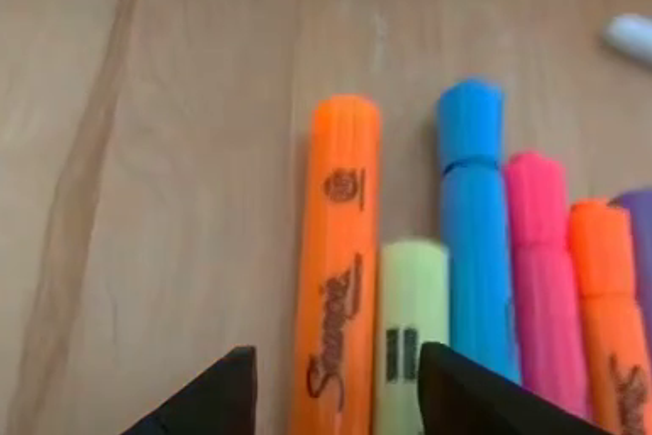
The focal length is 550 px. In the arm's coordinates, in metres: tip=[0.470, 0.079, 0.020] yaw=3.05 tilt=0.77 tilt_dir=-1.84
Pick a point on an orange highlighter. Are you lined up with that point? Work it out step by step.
Orange highlighter: pixel (337, 337)
Going straight down, the gripper lands at: (332, 364)
Gap right in the image ~ 0.002 m
Gap up in the image ~ 0.005 m
Image right, in the arm's axes = (cos(yaw), sin(yaw)) = (cos(3.05), sin(3.05)) = (-0.996, 0.091)
Image up, in the arm's axes = (-sin(yaw), cos(yaw)) = (-0.091, -0.996)
Move = gap right * image right + gap up * image up = 0.002 * (-0.996, 0.091) + 0.005 * (-0.091, -0.996) = (-0.002, -0.005) m
New position = tip + move = (0.470, 0.079) + (-0.002, -0.005) = (0.468, 0.074) m
Distance to move = sqrt((-0.002)**2 + (-0.005)**2) = 0.005 m
Lined up (within 0.02 m)? 0.005 < 0.02, so yes
